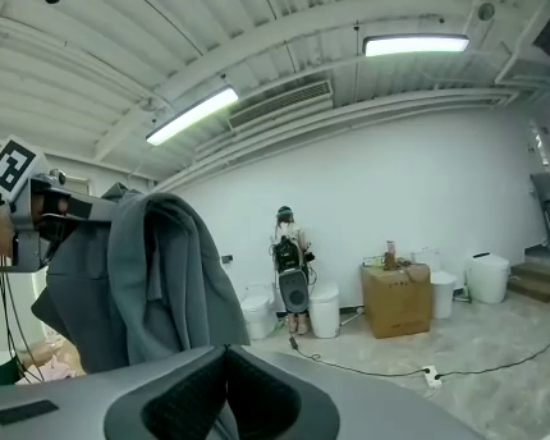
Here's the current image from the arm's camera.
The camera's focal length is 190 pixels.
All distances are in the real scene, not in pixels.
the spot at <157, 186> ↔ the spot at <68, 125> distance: 1.7 m
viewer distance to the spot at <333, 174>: 2.7 m
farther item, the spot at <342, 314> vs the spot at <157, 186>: the spot at <157, 186>
